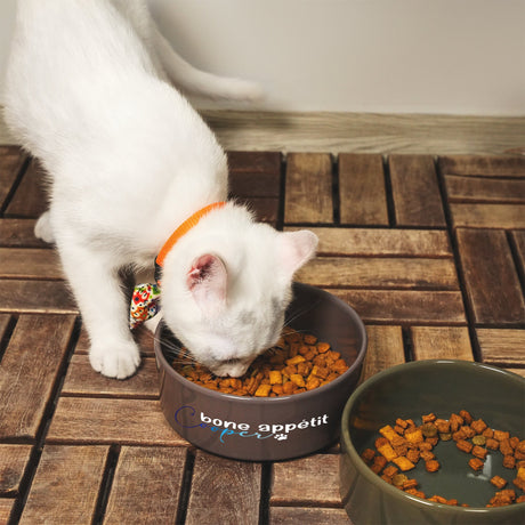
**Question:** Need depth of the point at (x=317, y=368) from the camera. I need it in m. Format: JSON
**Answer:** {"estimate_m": 0.774}

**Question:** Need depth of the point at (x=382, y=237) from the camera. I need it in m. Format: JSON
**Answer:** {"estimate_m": 0.951}

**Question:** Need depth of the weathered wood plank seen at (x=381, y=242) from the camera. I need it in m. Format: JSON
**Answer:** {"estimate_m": 0.944}

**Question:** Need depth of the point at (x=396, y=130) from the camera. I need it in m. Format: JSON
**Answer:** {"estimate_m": 1.085}

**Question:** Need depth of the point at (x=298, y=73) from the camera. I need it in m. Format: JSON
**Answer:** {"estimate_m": 1.062}

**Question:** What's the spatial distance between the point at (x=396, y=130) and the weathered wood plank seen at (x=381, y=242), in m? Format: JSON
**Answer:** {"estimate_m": 0.181}

